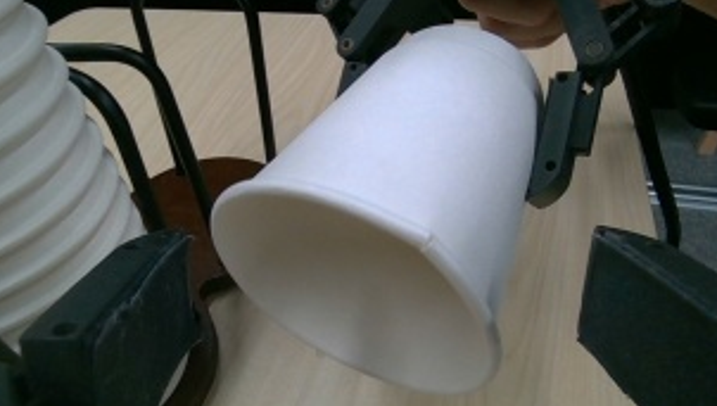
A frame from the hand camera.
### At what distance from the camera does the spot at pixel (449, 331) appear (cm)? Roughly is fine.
13 cm

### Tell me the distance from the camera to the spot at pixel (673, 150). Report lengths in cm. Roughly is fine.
145 cm

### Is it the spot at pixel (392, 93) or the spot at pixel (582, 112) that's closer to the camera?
the spot at pixel (392, 93)

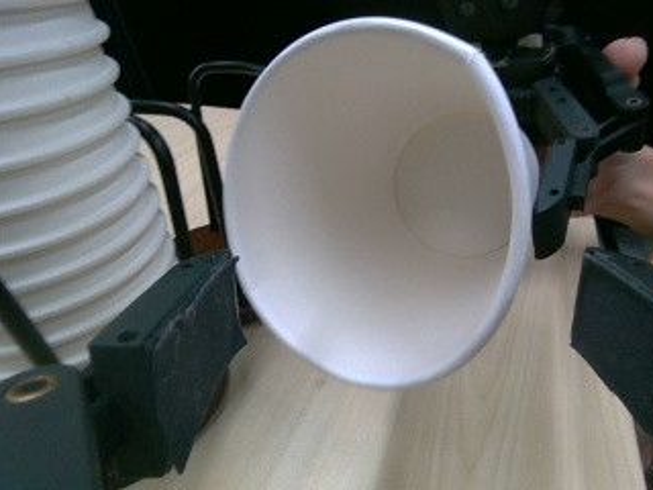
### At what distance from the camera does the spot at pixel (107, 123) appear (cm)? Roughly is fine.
15 cm

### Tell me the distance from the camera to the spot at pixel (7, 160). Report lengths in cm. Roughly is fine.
12 cm

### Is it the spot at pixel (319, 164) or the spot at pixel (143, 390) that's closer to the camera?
the spot at pixel (143, 390)

